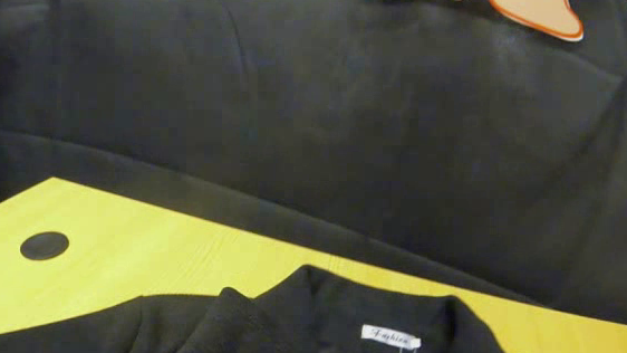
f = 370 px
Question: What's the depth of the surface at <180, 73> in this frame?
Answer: Maybe 521 millimetres.

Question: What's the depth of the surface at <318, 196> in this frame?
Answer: Maybe 526 millimetres.

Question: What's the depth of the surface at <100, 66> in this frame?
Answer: Maybe 541 millimetres.

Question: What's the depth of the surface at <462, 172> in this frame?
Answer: Maybe 459 millimetres.

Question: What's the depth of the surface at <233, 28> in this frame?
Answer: Maybe 486 millimetres.

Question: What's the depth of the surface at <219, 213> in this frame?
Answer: Maybe 578 millimetres.

